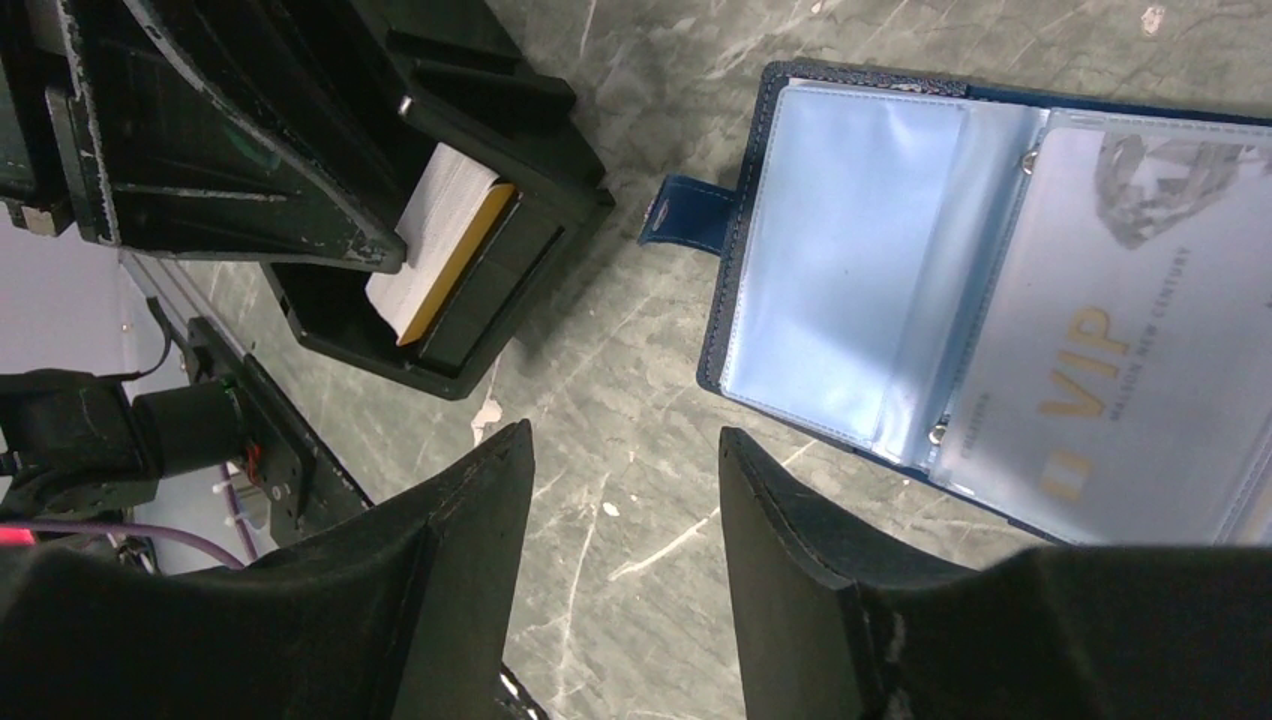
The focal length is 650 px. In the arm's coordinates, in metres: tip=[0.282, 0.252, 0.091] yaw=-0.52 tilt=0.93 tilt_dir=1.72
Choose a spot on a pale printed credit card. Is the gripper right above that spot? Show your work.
Pale printed credit card: pixel (1110, 434)
Spot straight below the gripper: (770, 386)
Offset right in the picture ≈ 0.087 m
Offset up in the picture ≈ 0.003 m
Picture right, in the arm's axes = (cos(yaw), sin(yaw)) = (cos(-0.52), sin(-0.52)) = (0.868, -0.497)
Picture up, in the arm's axes = (-sin(yaw), cos(yaw)) = (0.497, 0.868)
Move = offset right × picture right + offset up × picture up = 0.087 × (0.868, -0.497) + 0.003 × (0.497, 0.868) = (0.077, -0.041) m
Target = tip + move = (0.282, 0.252) + (0.077, -0.041) = (0.359, 0.211) m
Length of the move = √(0.077² + (-0.041)²) = 0.087 m
Lined up (within 0.02 m)? 0.087 ≥ 0.02, so no
